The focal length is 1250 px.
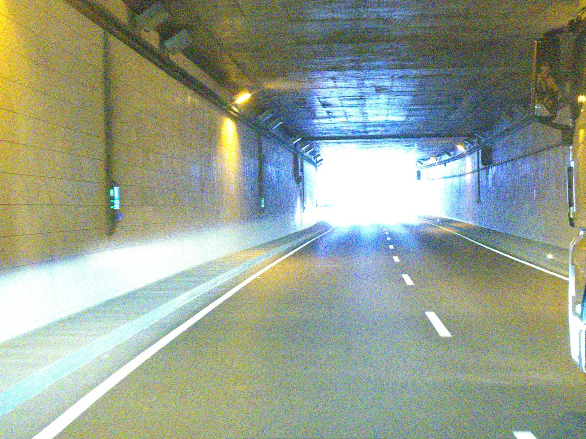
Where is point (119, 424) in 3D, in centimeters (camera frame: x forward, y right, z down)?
(855, -118, 139)

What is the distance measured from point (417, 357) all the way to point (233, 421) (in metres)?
3.78

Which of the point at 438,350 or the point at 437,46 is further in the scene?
the point at 437,46

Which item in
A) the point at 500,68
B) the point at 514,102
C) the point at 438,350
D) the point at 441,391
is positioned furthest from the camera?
the point at 514,102

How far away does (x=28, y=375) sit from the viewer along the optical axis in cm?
980

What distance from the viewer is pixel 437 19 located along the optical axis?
71.3 feet

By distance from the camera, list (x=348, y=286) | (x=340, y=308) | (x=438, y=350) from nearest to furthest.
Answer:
(x=438, y=350) → (x=340, y=308) → (x=348, y=286)

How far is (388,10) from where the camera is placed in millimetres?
20666

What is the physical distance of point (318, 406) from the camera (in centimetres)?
924

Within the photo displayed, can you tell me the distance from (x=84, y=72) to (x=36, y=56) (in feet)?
7.63

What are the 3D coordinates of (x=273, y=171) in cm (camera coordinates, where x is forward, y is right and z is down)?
(4280, -68, -162)

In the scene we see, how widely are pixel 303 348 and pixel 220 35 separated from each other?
11471 mm

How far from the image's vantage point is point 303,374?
10834 millimetres

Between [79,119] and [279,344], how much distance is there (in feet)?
12.2

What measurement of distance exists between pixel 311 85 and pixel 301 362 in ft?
72.9

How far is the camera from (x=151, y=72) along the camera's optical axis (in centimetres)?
2002

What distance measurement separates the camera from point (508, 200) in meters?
51.8

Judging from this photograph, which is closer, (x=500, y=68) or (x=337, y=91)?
(x=500, y=68)

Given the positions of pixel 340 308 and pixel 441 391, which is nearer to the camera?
pixel 441 391

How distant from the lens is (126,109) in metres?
17.7

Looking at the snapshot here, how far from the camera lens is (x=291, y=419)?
8716mm

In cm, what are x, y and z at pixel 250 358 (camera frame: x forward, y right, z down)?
(1195, -40, 131)

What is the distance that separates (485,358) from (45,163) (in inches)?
193
